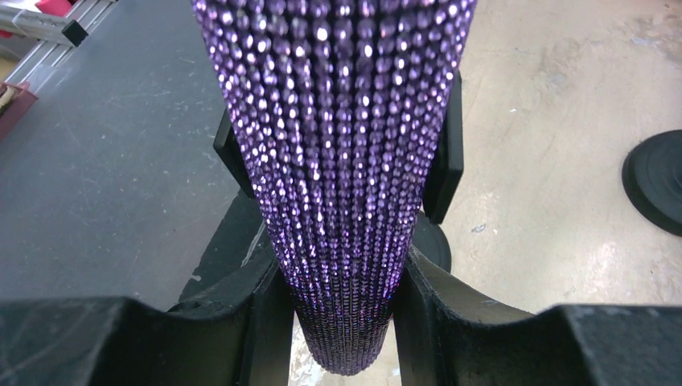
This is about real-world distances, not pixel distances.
### Between the spot at pixel (490, 264) and the spot at pixel (631, 224), what's the distance? Roughly is fine.
0.13 m

### is the camera less than 0.1 m away from the spot at pixel (428, 105)
yes

### What distance is the spot at pixel (614, 236) from the camera at? Roughly is fine.
0.31 m

### Find the distance between the spot at pixel (490, 264) and the camera. Roughly is fine.
0.32 m

### what depth is the spot at pixel (236, 266) at
Roughly is fine.
0.35 m

### Is the spot at pixel (631, 224) nearer than 0.49 m to the camera or not?
yes

### Give me the range from the camera to the spot at pixel (107, 232). Roughly is fine.
0.39 m

